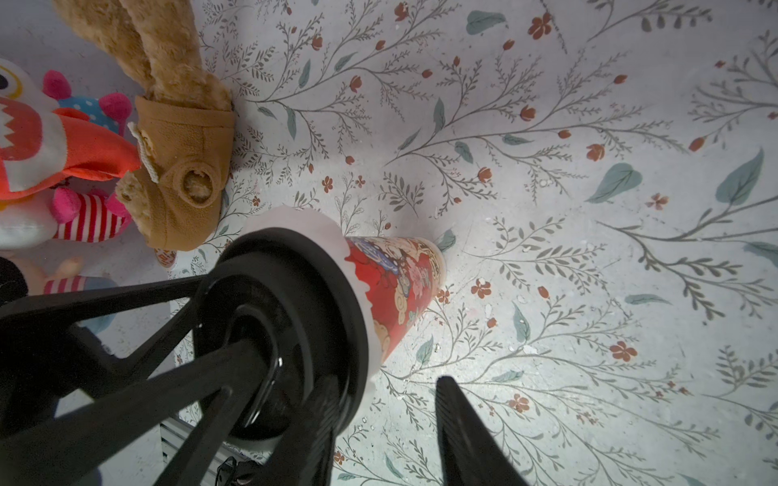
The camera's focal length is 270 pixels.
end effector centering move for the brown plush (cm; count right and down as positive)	-25.6, -14.2
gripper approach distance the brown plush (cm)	27.9
